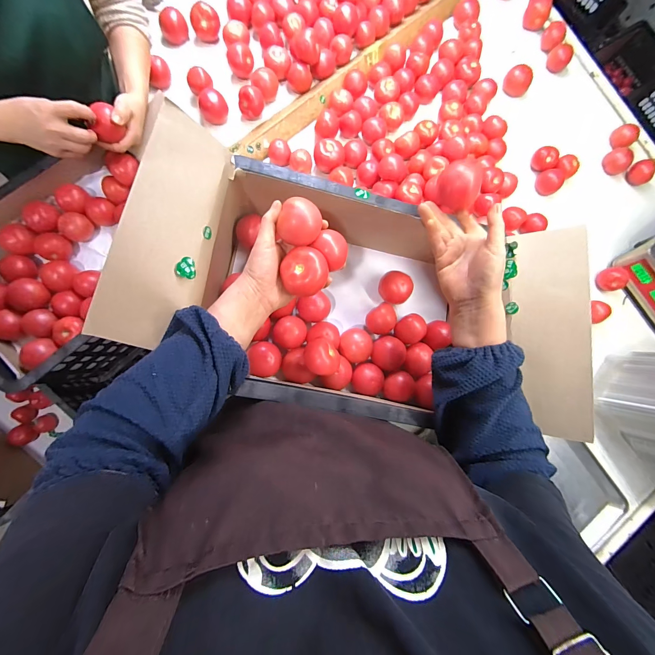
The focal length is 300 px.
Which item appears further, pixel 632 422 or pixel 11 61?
pixel 632 422

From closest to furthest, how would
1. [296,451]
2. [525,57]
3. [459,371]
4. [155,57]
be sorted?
[296,451]
[459,371]
[155,57]
[525,57]

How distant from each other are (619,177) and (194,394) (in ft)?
4.01

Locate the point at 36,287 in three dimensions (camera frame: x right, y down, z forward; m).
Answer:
(-0.583, -0.080, 0.606)

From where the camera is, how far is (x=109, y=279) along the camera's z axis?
33.5 cm

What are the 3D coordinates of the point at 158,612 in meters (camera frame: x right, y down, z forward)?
(-0.087, 0.146, 0.156)

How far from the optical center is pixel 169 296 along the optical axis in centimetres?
36.8

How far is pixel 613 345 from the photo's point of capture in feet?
2.62

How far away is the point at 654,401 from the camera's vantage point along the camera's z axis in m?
0.67

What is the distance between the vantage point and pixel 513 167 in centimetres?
87.4

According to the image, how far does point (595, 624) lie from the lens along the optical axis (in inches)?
7.05

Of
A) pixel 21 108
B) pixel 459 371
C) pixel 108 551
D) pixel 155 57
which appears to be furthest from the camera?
pixel 155 57

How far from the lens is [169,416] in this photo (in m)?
0.30

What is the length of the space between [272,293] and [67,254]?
0.55 m

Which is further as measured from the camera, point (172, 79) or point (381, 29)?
point (381, 29)

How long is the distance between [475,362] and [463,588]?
0.784 ft

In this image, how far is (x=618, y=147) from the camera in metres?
0.85

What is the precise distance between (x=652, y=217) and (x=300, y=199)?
1.11 metres

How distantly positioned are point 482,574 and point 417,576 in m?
0.04

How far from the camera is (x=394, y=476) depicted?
0.842 ft

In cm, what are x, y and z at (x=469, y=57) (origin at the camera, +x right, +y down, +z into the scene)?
(38.0, -72.3, 81.1)

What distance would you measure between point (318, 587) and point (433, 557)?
0.08 metres

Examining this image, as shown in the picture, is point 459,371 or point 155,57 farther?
point 155,57
